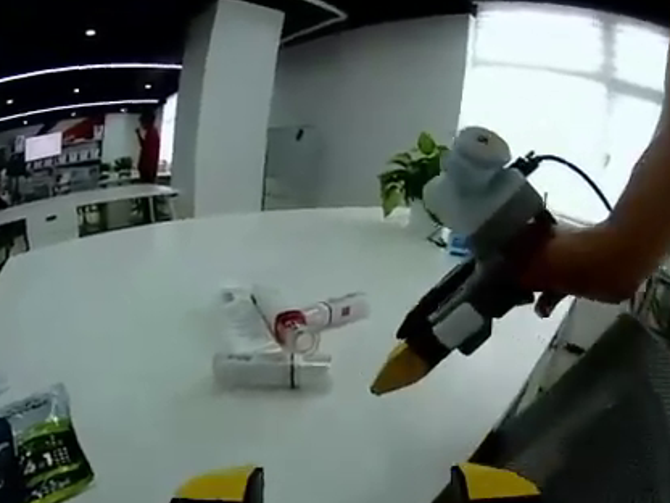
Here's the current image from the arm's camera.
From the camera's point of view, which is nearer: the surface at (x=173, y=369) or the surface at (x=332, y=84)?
The surface at (x=173, y=369) is the nearer one.

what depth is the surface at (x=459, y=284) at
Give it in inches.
It's 10.9 in away.

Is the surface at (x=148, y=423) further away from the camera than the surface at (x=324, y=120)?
nope

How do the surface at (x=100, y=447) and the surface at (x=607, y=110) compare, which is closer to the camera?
Looks like the surface at (x=100, y=447).

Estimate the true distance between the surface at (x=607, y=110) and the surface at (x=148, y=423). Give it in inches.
About 108.7 in apart.

